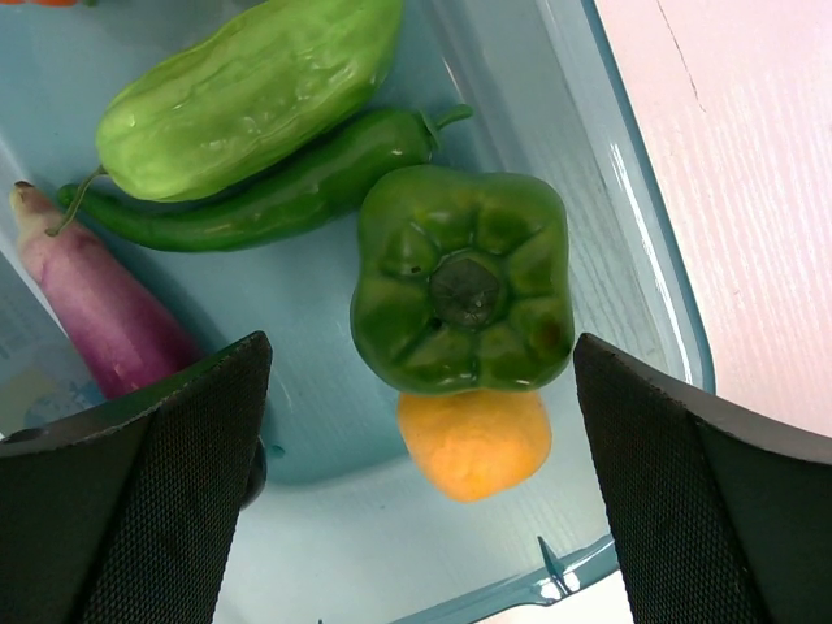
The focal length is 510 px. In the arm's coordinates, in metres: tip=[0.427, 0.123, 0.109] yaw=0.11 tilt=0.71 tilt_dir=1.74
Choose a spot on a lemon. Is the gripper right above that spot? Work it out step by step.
Lemon: at (475, 442)
Where the gripper would land: (419, 365)
Gap right in the image ≈ 0.019 m
Gap up in the image ≈ -0.043 m
Image right, in the arm's axes = (cos(yaw), sin(yaw)) = (cos(0.11), sin(0.11)) = (0.994, 0.110)
Image up, in the arm's axes = (-sin(yaw), cos(yaw)) = (-0.110, 0.994)
Move = gap right × image right + gap up × image up = 0.019 × (0.994, 0.110) + (-0.043) × (-0.110, 0.994) = (0.024, -0.041) m
Target = tip + move = (0.427, 0.123) + (0.024, -0.041) = (0.451, 0.082) m
Length of the move = √(0.024² + (-0.041)²) = 0.048 m
Lined up (within 0.02 m)? 0.048 ≥ 0.02, so no
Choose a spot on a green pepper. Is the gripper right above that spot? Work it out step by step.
Green pepper: at (462, 280)
Where the gripper would land: (419, 365)
Gap right in the image ≈ 0.013 m
Gap up in the image ≈ 0.026 m
Image right, in the arm's axes = (cos(yaw), sin(yaw)) = (cos(0.11), sin(0.11)) = (0.994, 0.110)
Image up, in the arm's axes = (-sin(yaw), cos(yaw)) = (-0.110, 0.994)
Move = gap right × image right + gap up × image up = 0.013 × (0.994, 0.110) + 0.026 × (-0.110, 0.994) = (0.010, 0.027) m
Target = tip + move = (0.427, 0.123) + (0.010, 0.027) = (0.437, 0.150) m
Length of the move = √(0.010² + 0.027²) = 0.029 m
Lined up (within 0.02 m)? 0.029 ≥ 0.02, so no
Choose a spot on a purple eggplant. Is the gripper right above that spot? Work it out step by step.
Purple eggplant: at (98, 306)
Where the gripper would land: (419, 365)
Gap right in the image ≈ -0.139 m
Gap up in the image ≈ 0.009 m
Image right, in the arm's axes = (cos(yaw), sin(yaw)) = (cos(0.11), sin(0.11)) = (0.994, 0.110)
Image up, in the arm's axes = (-sin(yaw), cos(yaw)) = (-0.110, 0.994)
Move = gap right × image right + gap up × image up = -0.139 × (0.994, 0.110) + 0.009 × (-0.110, 0.994) = (-0.139, -0.006) m
Target = tip + move = (0.427, 0.123) + (-0.139, -0.006) = (0.288, 0.117) m
Length of the move = √((-0.139)² + (-0.006)²) = 0.139 m
Lined up (within 0.02 m)? 0.139 ≥ 0.02, so no
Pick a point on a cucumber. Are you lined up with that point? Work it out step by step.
Cucumber: at (247, 90)
Where the gripper would land: (419, 365)
Gap right in the image ≈ -0.063 m
Gap up in the image ≈ 0.089 m
Image right, in the arm's axes = (cos(yaw), sin(yaw)) = (cos(0.11), sin(0.11)) = (0.994, 0.110)
Image up, in the arm's axes = (-sin(yaw), cos(yaw)) = (-0.110, 0.994)
Move = gap right × image right + gap up × image up = -0.063 × (0.994, 0.110) + 0.089 × (-0.110, 0.994) = (-0.072, 0.082) m
Target = tip + move = (0.427, 0.123) + (-0.072, 0.082) = (0.355, 0.205) m
Length of the move = √((-0.072)² + 0.082²) = 0.109 m
Lined up (within 0.02 m)? 0.109 ≥ 0.02, so no
